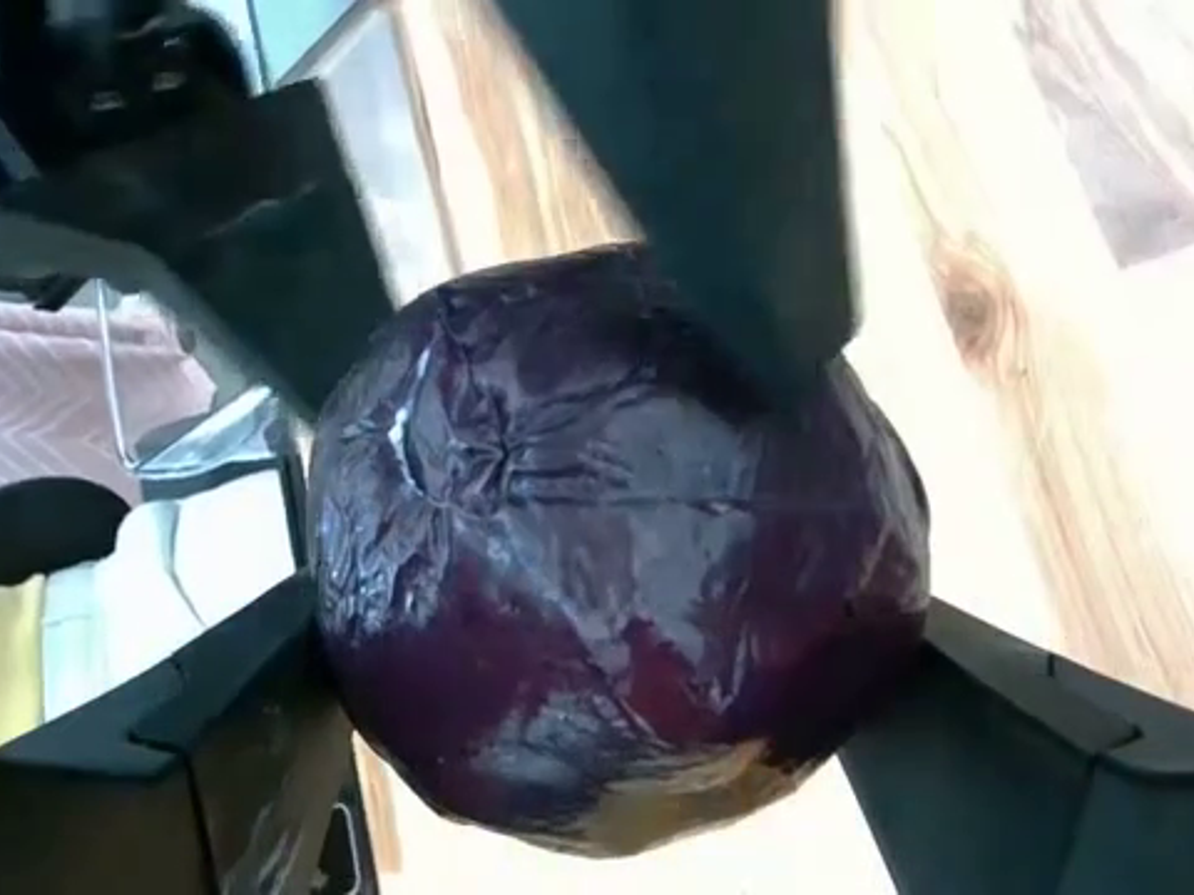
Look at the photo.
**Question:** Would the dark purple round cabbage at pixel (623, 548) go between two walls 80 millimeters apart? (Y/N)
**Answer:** Y

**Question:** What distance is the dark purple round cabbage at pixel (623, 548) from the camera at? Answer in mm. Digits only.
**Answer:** 63

